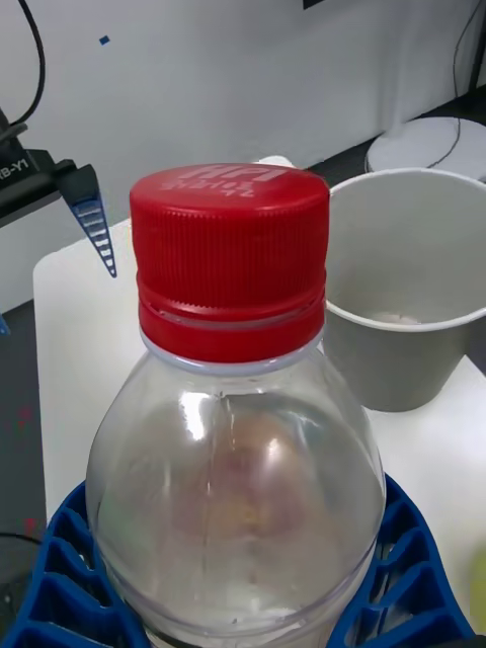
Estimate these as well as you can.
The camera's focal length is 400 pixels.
Judging from the image, how far is point (269, 55) from point (144, 113)? Answer in metres.
It comes to 0.55m.
Determine the distance from the gray bin at pixel (405, 282) to point (102, 391). Answer in metres. (Use 'N/A' if it's out of view.)
~0.48m
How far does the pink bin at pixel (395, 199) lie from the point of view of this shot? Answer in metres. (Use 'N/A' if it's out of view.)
N/A
